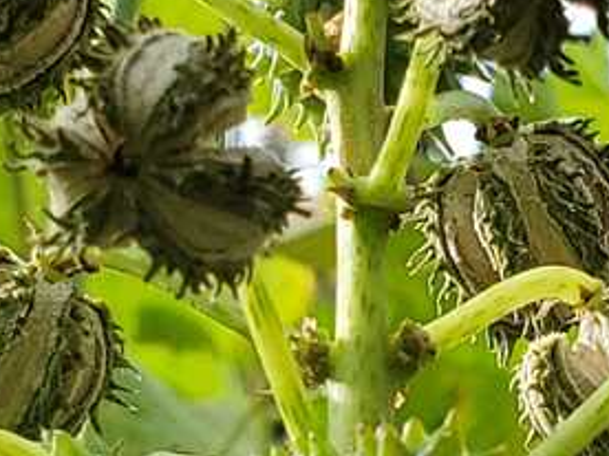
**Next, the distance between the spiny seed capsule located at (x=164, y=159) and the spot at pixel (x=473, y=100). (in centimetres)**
5.1 cm

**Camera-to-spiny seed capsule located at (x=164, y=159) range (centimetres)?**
24.1 cm

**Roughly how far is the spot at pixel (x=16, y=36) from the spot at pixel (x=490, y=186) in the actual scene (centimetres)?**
4.4 cm

